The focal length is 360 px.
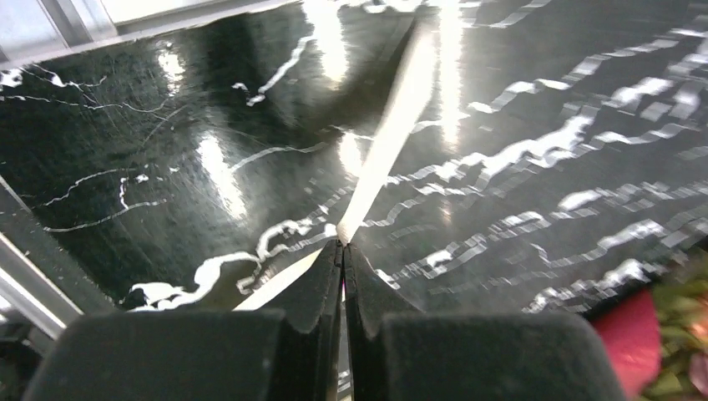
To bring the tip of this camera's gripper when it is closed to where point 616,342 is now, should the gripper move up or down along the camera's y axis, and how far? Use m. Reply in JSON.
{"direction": "down", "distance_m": 0.103}

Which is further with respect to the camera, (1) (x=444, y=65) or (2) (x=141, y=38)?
(1) (x=444, y=65)

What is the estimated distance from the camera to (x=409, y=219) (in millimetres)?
205

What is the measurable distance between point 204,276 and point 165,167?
6.7 cm

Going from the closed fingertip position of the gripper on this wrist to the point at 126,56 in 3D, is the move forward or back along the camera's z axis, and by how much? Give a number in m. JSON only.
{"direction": "back", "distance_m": 0.024}

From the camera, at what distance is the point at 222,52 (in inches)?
5.21

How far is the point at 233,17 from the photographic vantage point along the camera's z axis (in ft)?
0.417

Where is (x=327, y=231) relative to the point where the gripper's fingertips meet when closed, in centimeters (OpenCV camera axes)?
(-0.8, -0.3, 4.5)

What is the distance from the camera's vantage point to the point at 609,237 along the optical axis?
0.270 m

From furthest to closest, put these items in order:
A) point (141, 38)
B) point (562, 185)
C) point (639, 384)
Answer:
1. point (639, 384)
2. point (562, 185)
3. point (141, 38)

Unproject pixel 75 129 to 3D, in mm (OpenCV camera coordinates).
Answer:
(-102, -28, 134)

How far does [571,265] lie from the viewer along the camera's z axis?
0.278 meters

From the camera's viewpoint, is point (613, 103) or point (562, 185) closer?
point (613, 103)

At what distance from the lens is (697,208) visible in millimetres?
278

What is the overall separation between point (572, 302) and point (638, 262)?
6.3cm

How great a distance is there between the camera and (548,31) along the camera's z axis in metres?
0.161

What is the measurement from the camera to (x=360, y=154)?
17.2 centimetres

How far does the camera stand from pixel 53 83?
0.124 m

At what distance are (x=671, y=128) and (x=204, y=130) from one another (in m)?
0.268

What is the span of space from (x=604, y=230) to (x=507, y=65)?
173 mm

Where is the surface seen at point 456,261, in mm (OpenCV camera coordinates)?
(72, 38, 238)

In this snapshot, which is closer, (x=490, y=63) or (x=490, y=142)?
(x=490, y=63)

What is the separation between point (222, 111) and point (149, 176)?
0.141 feet

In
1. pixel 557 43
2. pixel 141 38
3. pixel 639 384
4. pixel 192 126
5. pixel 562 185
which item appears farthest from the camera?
pixel 639 384

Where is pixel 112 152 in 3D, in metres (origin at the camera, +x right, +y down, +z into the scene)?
(-0.094, -0.021, 0.143)

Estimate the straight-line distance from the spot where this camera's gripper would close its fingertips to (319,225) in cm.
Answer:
4.4

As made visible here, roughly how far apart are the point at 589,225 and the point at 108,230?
0.971 ft
